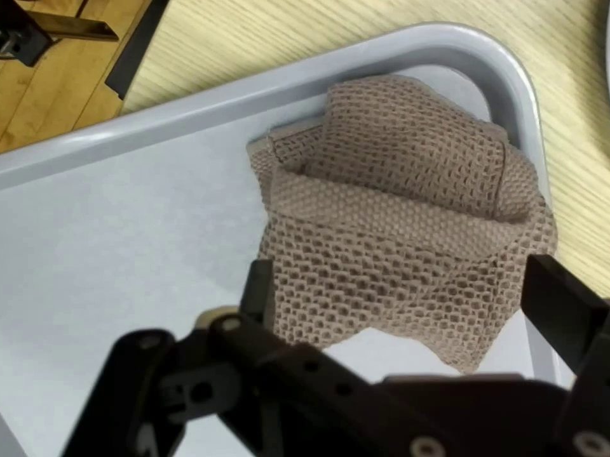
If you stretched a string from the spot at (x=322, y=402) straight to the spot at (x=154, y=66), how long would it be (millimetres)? Best guess: 230 millimetres.
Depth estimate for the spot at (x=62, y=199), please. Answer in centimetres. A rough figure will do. Estimated at 28 centimetres.
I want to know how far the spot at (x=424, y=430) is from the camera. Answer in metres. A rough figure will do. Maybe 0.07 metres.
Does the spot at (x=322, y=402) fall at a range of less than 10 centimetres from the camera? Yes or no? yes
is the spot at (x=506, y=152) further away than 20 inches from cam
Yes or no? no
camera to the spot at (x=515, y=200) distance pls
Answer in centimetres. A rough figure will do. The spot at (x=515, y=200) sits about 20 centimetres away.
